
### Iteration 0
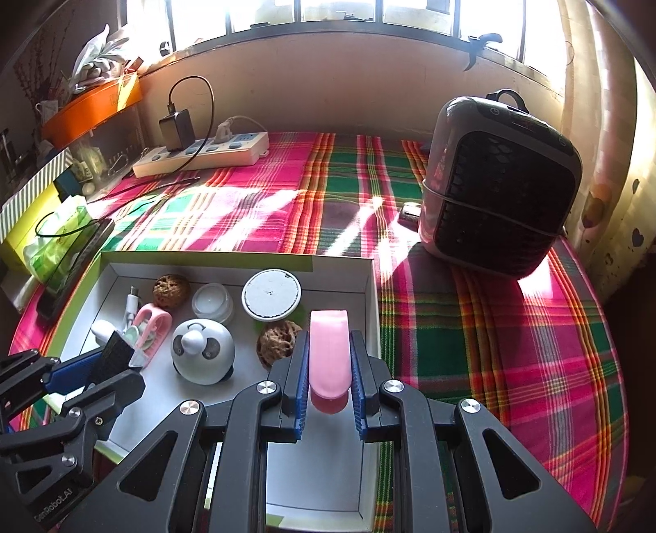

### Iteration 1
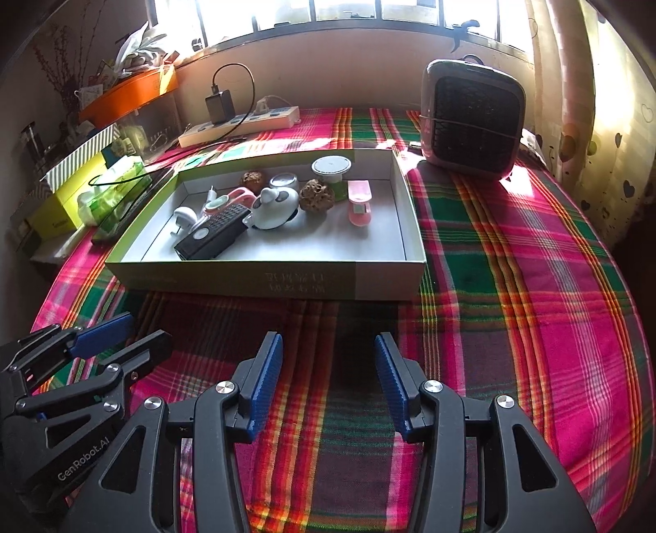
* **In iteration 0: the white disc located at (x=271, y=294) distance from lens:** 13.6 centimeters
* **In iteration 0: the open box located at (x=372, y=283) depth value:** 14.4 centimeters
